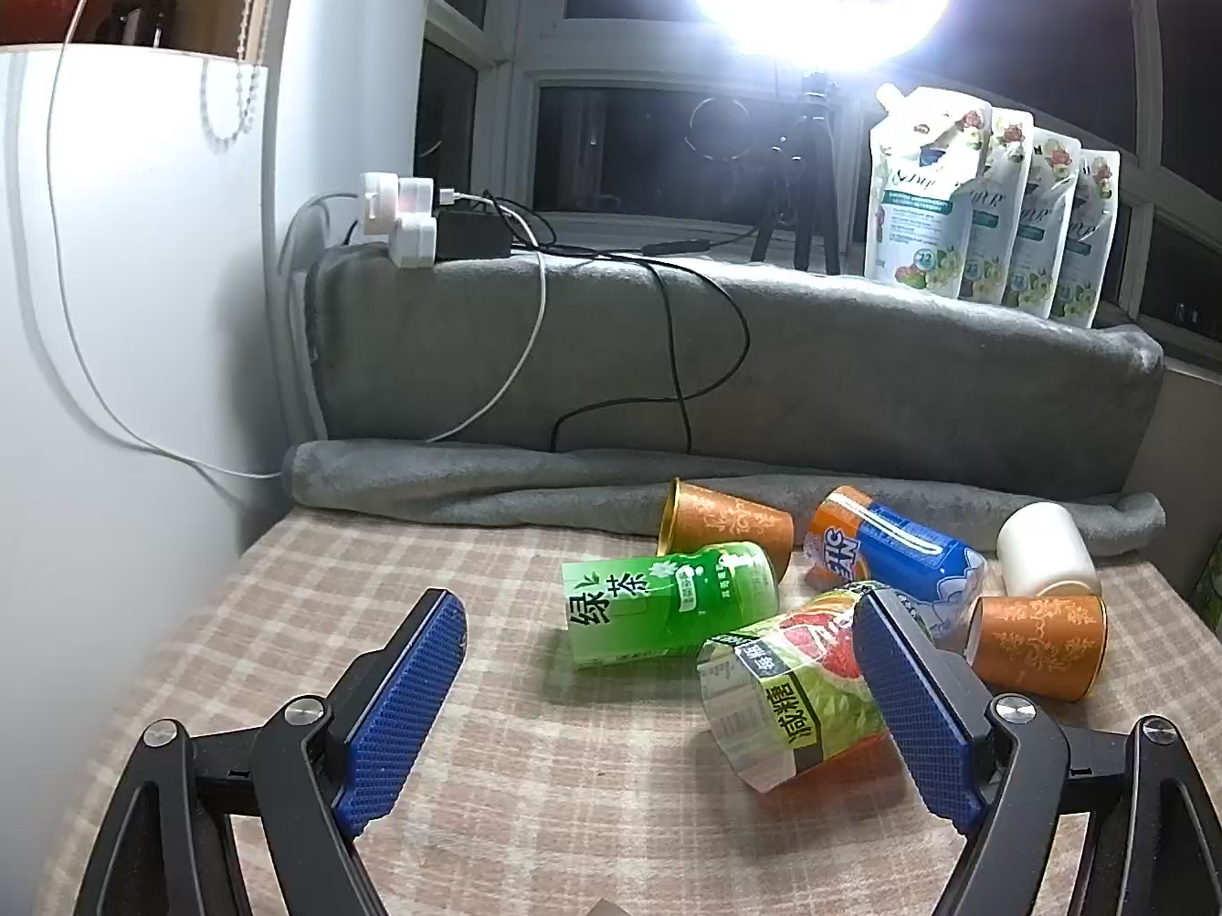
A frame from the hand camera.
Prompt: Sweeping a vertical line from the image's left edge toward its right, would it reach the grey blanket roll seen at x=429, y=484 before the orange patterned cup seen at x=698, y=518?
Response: yes

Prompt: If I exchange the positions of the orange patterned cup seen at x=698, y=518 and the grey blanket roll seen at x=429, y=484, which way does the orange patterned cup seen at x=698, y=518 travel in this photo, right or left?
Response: left

